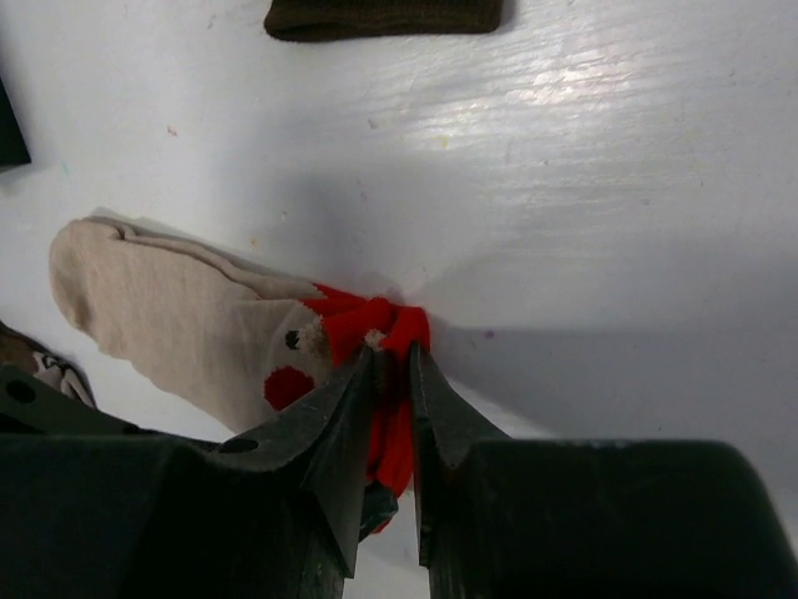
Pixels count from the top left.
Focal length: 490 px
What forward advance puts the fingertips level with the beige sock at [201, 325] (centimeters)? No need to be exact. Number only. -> 4
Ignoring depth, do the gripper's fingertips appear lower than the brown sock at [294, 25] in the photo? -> Yes.
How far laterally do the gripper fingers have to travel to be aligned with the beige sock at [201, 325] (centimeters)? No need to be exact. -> 8 to the left
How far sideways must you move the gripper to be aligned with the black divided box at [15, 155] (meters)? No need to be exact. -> 0.21 to the left
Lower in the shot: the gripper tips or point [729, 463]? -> Point [729, 463].
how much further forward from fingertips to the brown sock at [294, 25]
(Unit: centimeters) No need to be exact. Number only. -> 6
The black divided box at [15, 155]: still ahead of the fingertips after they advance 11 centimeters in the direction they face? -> Yes.
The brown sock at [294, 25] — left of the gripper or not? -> Yes.
